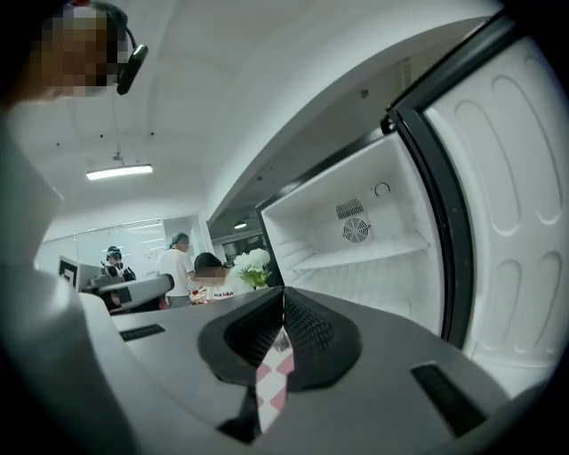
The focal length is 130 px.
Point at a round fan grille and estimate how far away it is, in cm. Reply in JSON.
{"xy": [356, 229], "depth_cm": 40.7}
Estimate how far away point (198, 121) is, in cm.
203.6
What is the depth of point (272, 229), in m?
0.403
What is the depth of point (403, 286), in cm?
32.9
